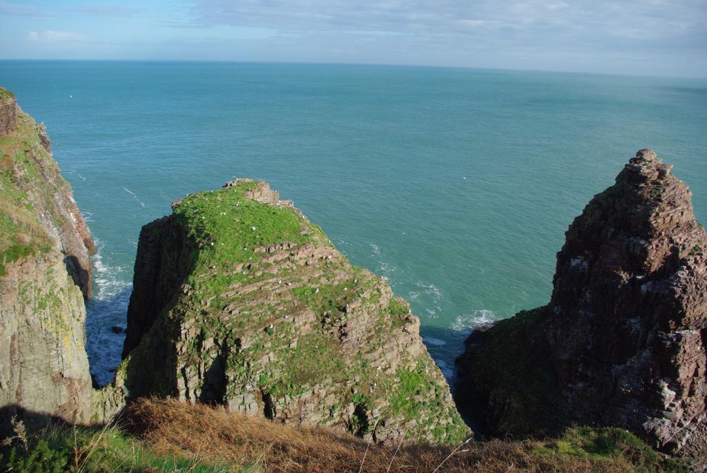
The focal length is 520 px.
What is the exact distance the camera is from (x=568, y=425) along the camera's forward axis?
3644cm

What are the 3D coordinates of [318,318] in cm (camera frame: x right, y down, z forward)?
(-203, 478, 3041)

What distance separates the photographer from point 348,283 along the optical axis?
109ft

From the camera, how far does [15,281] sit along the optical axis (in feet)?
78.3

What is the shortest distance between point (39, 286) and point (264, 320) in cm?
1109

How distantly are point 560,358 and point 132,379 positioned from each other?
29.1 metres

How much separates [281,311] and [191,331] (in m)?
5.02

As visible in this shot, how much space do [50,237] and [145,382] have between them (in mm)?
9489

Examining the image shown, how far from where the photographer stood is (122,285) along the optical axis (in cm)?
5866

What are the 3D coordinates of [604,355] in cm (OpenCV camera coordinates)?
(1743, 825, 3628)

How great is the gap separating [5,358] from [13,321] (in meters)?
1.69

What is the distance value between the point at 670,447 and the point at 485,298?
26453 mm

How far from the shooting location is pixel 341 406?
2828 centimetres

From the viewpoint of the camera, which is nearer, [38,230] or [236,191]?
[38,230]

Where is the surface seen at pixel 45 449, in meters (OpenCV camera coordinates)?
(-9.52, 6.59, 16.12)

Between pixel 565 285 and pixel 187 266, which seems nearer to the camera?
pixel 187 266

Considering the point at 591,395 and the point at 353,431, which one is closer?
the point at 353,431

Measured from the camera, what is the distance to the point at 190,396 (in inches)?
1072

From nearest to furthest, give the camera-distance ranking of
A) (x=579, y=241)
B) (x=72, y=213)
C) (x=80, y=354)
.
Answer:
(x=80, y=354) < (x=579, y=241) < (x=72, y=213)

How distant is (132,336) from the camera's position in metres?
40.6

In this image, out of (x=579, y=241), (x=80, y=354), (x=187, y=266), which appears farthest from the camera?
(x=579, y=241)

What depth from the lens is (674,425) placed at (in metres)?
33.4

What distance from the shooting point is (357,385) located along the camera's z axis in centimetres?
2900
